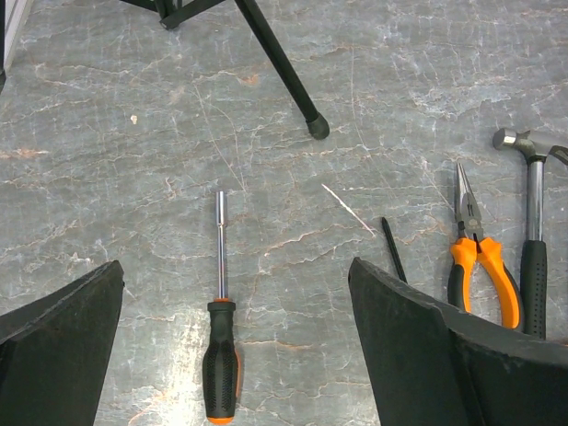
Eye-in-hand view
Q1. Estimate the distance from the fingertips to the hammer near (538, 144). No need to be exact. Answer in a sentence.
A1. From the end effector fingertips to the hammer near (538, 144) it is 14 inches.

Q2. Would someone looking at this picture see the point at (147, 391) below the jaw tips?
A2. Yes.

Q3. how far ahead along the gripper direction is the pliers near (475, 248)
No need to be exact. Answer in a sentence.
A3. Looking down the gripper's axis, the fingertips are behind the pliers near (475, 248) by 5 inches.

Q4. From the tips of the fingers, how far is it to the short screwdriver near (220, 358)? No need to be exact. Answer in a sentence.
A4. The distance from the fingertips to the short screwdriver near (220, 358) is 8 inches.

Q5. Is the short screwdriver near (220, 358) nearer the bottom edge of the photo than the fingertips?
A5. Yes.

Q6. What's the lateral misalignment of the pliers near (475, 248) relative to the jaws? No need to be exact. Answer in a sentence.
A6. Relative to the jaws, the side-to-side position of the pliers near (475, 248) is 8 inches right.

